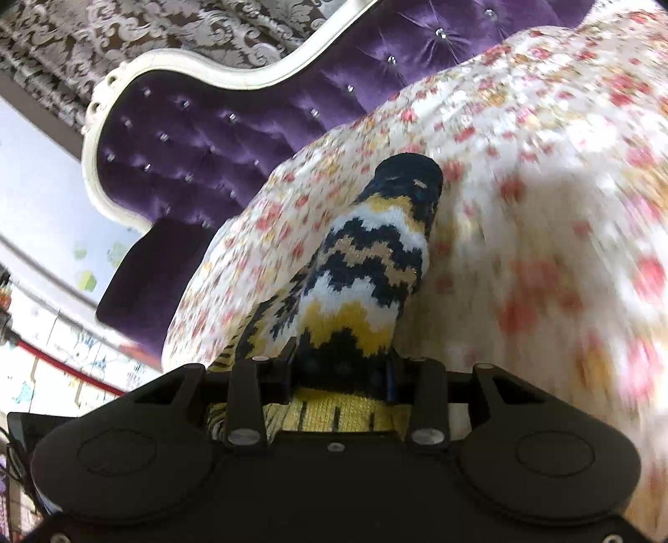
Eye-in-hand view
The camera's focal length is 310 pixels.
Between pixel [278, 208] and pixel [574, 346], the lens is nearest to pixel [574, 346].
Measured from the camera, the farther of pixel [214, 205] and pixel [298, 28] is pixel [214, 205].
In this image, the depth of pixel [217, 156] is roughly 62.3 centimeters.
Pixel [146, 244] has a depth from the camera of 65.1 centimeters.
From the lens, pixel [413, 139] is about 31.2 centimeters away.
